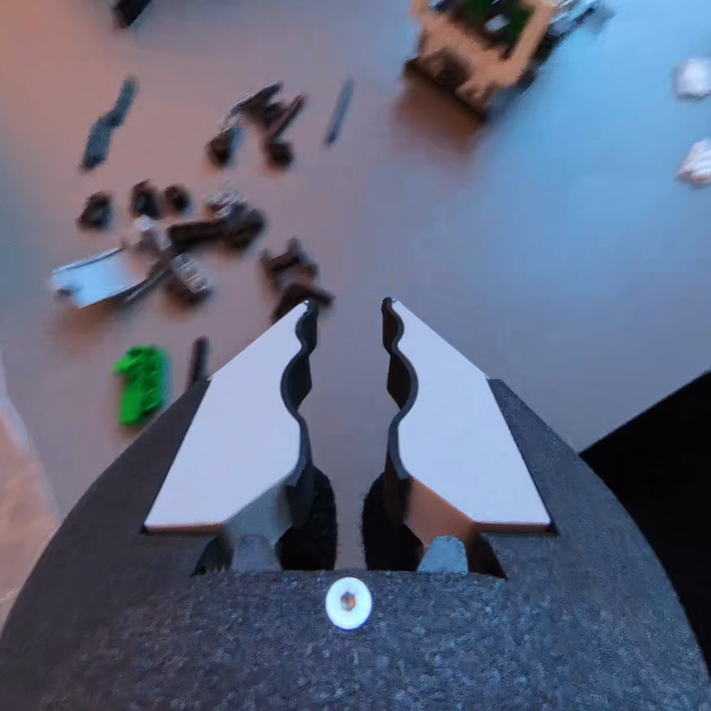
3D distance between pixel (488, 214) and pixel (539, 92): 3.7 in
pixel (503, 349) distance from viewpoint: 7.7 in
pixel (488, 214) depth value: 8.3 in
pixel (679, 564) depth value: 8.2 in
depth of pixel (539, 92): 8.9 in
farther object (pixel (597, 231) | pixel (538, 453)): Pixel (597, 231)
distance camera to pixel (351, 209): 8.2 in
